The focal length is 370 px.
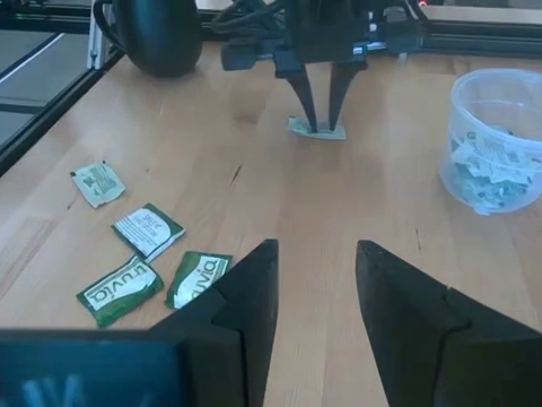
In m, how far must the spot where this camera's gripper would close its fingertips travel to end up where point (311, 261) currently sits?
0.18

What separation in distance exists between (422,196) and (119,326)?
26.5 cm

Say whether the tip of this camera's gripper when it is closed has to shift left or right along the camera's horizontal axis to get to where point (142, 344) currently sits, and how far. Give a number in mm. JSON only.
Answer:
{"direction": "left", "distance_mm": 26}

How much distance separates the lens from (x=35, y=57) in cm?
235.6

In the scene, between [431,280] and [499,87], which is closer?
[431,280]

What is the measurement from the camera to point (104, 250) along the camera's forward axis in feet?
0.98

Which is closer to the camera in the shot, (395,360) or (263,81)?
(395,360)

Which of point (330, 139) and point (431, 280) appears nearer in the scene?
point (431, 280)

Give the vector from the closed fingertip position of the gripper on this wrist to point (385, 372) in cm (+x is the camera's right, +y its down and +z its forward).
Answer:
(1.3, 2.1, -2.4)

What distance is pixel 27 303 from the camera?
0.27m

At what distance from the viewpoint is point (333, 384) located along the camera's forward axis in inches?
8.67

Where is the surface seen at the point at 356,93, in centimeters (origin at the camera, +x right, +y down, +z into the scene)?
(10.5, -13.5, 44.8)

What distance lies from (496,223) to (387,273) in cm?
27.1

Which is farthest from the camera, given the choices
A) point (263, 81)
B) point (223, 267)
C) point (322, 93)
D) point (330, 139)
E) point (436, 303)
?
point (263, 81)

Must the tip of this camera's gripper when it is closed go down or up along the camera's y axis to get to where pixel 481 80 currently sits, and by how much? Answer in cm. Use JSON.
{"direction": "up", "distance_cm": 12.1}

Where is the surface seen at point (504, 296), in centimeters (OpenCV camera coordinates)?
(16.5, 6.6, 25.4)

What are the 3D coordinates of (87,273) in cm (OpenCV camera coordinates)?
(-14.0, 5.3, 28.4)

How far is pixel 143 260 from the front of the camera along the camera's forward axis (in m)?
0.29

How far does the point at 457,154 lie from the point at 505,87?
78 mm

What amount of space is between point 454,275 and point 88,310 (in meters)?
0.27

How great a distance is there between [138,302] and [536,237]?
1.024 ft

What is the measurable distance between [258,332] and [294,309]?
19.3 centimetres

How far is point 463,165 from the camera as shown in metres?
0.29

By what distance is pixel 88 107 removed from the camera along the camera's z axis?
0.45m

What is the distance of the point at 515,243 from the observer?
285 mm

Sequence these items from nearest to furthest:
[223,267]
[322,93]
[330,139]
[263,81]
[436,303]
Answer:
[436,303] → [223,267] → [330,139] → [322,93] → [263,81]

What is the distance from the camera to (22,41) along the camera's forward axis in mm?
2534
